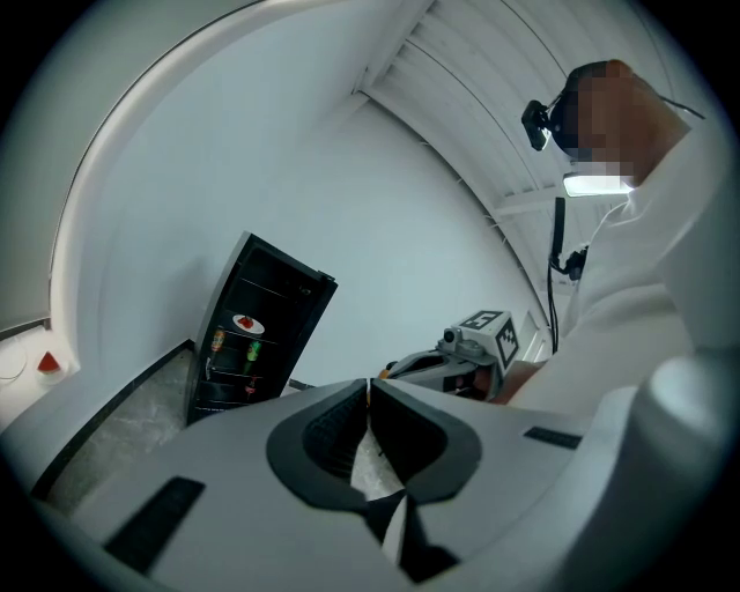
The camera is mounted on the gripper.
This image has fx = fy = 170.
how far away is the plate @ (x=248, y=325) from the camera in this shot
The plate @ (x=248, y=325) sits about 67.9 cm away.
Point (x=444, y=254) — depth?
It's 155.5 cm away.
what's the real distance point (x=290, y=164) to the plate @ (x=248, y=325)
approx 111.3 cm
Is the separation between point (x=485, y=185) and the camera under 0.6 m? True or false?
false
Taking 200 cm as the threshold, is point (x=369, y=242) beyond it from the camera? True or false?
false
